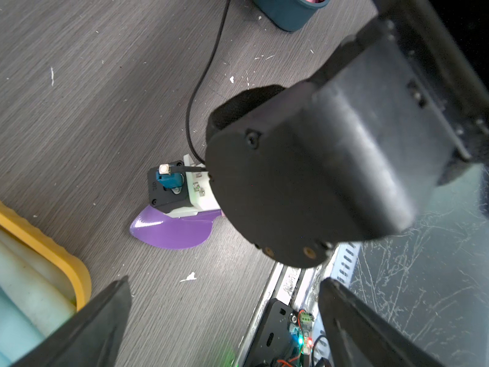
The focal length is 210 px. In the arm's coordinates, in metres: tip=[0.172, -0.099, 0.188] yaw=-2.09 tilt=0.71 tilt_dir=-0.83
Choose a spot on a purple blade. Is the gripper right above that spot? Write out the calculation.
Purple blade: at (173, 231)
Spot straight below the gripper: (185, 248)
Offset right in the picture ≈ -0.017 m
Offset up in the picture ≈ 0.019 m
Picture right, in the arm's axes = (cos(yaw), sin(yaw)) = (cos(-2.09), sin(-2.09)) = (-0.496, -0.868)
Picture up, in the arm's axes = (-sin(yaw), cos(yaw)) = (0.868, -0.496)
Move = offset right × picture right + offset up × picture up = -0.017 × (-0.496, -0.868) + 0.019 × (0.868, -0.496) = (0.025, 0.005) m
Goal = tip + move = (0.172, -0.099) + (0.025, 0.005) = (0.197, -0.094) m
Length of the move = √(0.025² + 0.005²) = 0.025 m
Lined up (within 0.02 m)? 0.025 ≥ 0.02, so no
